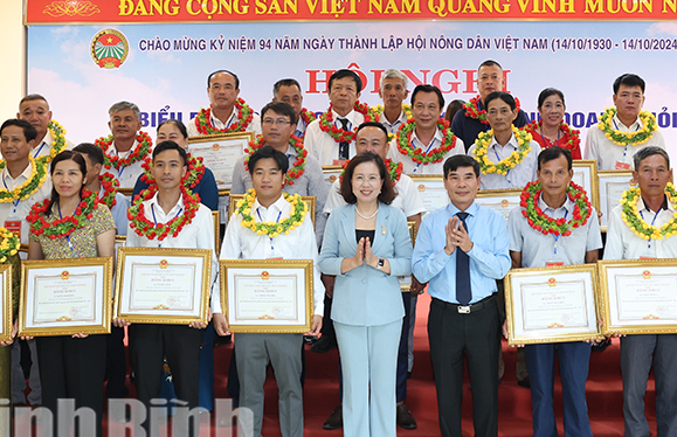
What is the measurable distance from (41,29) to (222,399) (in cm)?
645

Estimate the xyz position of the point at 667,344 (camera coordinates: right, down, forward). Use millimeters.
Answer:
(1630, 626, 3577)

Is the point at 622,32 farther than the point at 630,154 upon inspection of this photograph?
Yes

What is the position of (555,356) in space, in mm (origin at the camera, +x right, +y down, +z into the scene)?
(1234, 786, 4157)

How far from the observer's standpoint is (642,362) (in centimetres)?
360

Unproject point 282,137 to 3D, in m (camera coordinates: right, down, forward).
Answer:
(-0.33, -0.49, 4.51)

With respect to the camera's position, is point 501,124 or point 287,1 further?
point 287,1

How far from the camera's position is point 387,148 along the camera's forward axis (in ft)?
14.9

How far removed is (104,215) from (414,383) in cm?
201

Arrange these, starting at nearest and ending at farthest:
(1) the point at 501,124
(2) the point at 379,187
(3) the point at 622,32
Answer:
(2) the point at 379,187 → (1) the point at 501,124 → (3) the point at 622,32

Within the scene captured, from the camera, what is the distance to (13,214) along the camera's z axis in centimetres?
447

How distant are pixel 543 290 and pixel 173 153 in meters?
1.96

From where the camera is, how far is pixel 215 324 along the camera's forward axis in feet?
12.6

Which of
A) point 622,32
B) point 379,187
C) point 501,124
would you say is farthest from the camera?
point 622,32

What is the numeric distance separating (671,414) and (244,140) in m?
2.95

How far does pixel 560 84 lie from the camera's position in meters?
8.36

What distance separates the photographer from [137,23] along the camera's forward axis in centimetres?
902

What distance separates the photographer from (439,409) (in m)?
3.79

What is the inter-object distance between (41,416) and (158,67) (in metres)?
5.63

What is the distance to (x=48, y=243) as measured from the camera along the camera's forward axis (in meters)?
3.95

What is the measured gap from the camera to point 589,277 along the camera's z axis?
3.58 meters

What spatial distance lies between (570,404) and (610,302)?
595 millimetres
